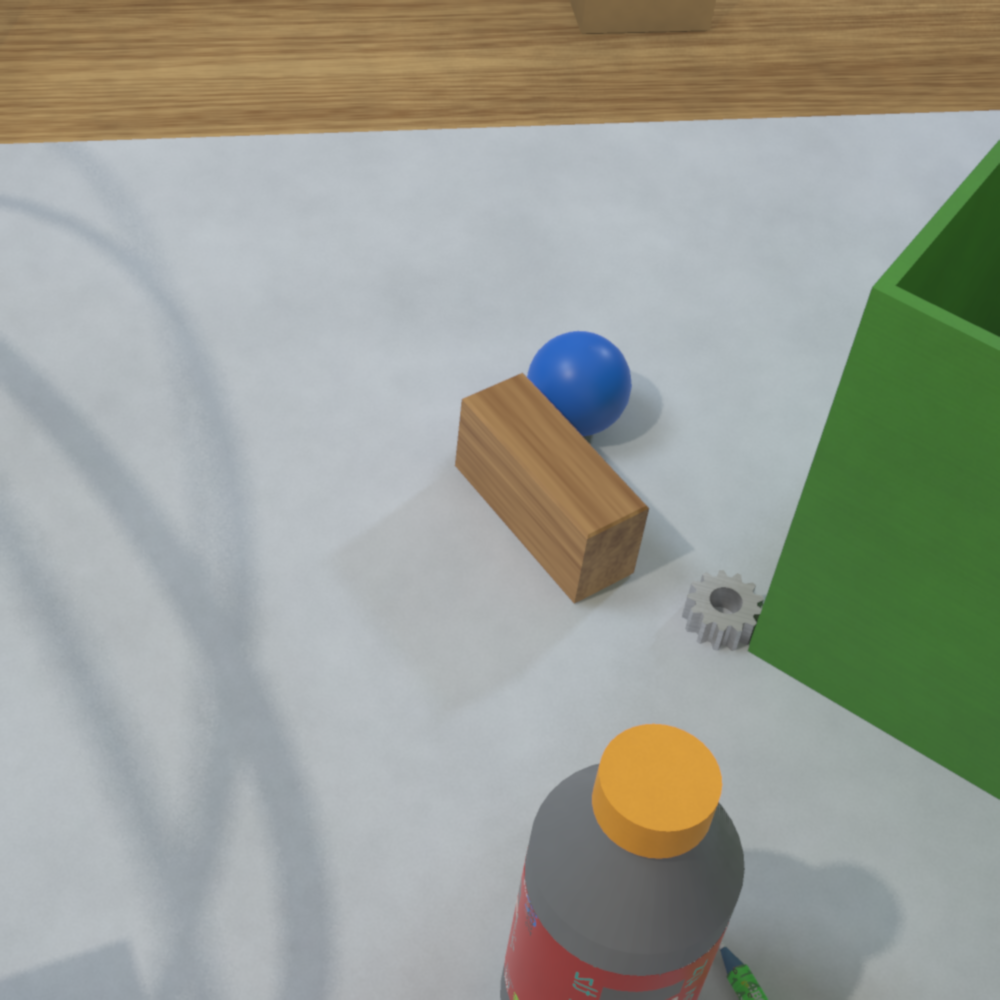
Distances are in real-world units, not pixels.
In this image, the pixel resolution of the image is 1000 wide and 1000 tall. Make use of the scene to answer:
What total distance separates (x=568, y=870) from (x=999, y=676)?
0.575 feet

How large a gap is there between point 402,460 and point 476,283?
4.12 inches

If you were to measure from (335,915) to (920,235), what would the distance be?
10.37 inches

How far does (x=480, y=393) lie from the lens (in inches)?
23.77

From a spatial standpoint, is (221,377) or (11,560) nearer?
(11,560)

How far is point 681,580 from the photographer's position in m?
0.605

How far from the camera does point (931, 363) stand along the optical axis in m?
0.462

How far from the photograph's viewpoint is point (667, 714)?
56.6 centimetres

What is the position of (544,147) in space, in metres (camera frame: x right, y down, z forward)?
(0.020, -0.160, 0.762)

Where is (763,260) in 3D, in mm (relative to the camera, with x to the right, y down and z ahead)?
(113, -103, 724)

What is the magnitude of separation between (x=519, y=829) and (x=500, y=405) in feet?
0.505

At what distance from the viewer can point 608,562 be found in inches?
23.07

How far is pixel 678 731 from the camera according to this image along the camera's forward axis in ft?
1.360

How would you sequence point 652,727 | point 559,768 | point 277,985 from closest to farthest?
1. point 652,727
2. point 277,985
3. point 559,768

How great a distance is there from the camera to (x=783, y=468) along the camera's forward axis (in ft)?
2.116

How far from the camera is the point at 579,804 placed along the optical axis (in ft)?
1.385

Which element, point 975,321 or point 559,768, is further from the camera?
point 975,321
